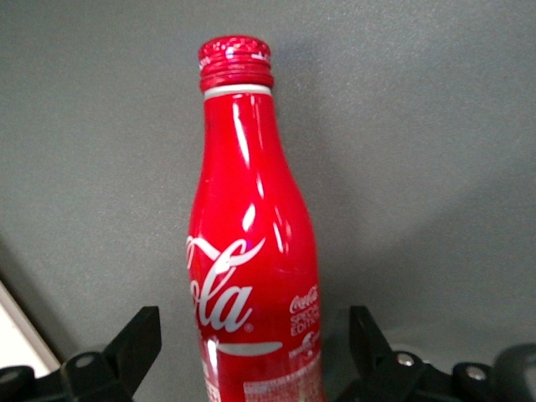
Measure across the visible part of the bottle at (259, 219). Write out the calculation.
True size ≈ 4.3 cm
Edges: (190, 224), (308, 216)
Apparent size = sqrt((308 - 190)^2 + (224 - 216)^2) = 118 px
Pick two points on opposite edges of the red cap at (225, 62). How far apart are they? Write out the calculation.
True size ≈ 2.6 cm
Edges: (199, 64), (269, 60)
Apparent size = sqrt((269 - 199)^2 + (64 - 60)^2) = 70 px
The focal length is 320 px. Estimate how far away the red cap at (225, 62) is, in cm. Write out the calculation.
Distance = focal length * true size / apparent size = 320 * 2.6 / 70 = 11.9 cm
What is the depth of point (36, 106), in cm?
16.9
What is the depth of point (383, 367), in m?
0.09
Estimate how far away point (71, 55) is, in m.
0.16
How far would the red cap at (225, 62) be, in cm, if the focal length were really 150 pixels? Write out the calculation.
Distance = focal length * true size / apparent size = 150 * 2.6 / 70 = 5.6 cm
